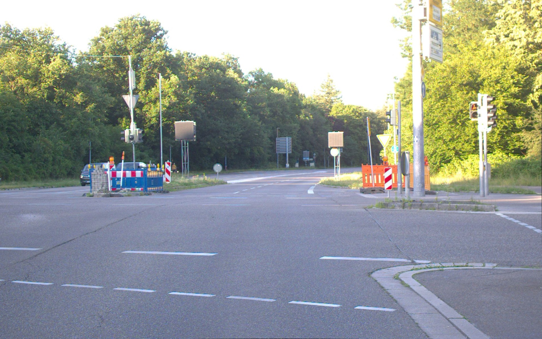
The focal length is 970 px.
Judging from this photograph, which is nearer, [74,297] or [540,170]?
[74,297]

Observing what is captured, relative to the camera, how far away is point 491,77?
200ft

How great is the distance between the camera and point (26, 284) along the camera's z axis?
1105cm

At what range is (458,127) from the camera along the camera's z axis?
60.1 meters

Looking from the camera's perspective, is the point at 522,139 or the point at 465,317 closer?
the point at 465,317

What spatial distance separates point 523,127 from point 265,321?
55474 millimetres

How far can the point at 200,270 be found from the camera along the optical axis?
40.0 feet

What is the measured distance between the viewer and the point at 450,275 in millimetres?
11789

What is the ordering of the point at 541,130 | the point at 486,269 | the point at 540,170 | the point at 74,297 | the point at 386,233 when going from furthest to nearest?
the point at 541,130 → the point at 540,170 → the point at 386,233 → the point at 486,269 → the point at 74,297

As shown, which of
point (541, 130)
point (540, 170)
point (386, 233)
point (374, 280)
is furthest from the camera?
point (541, 130)

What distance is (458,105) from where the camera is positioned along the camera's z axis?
59811 millimetres

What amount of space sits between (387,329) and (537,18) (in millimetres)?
63083

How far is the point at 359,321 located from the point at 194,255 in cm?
570

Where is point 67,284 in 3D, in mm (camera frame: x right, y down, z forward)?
(-2329, 1353, 11144)

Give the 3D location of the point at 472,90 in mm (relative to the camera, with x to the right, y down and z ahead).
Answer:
(12638, -4688, 60216)

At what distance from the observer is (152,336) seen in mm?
8033

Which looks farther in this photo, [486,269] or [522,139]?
[522,139]

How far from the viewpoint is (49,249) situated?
15.1 m

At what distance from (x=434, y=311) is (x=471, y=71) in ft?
174

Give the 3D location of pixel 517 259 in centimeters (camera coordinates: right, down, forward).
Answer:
(336, 126, 1309)

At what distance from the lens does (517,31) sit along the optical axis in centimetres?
6535

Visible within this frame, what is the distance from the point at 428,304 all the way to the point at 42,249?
297 inches

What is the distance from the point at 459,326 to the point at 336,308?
135 cm
